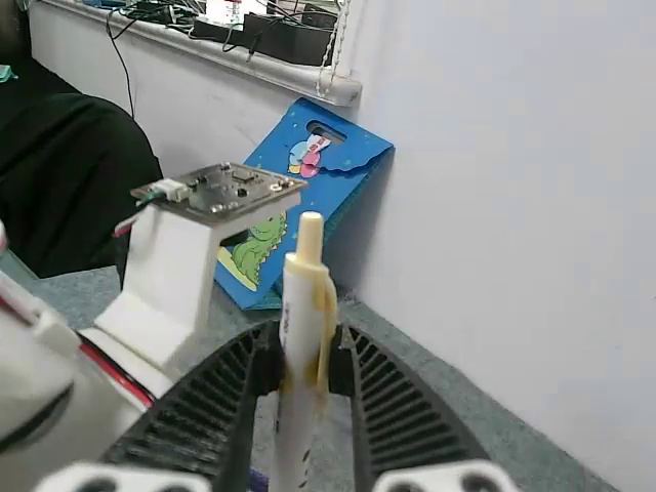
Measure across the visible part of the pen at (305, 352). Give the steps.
Actual size ≈ 1.2 cm
Edge pixels: (283, 351), (329, 354)
Size in the image = √((329 - 283)² + (354 - 351)²) = 46 px
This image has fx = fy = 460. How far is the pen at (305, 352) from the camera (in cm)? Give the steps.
Depth = focal length · actual size / size in the image = 460 · 1.2 / 46 = 12.0 cm
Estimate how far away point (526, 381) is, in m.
0.490
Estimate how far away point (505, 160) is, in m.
0.467
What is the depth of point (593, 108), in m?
0.402
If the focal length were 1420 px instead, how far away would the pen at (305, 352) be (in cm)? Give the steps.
Depth = focal length · actual size / size in the image = 1420 · 1.2 / 46 = 37.0 cm
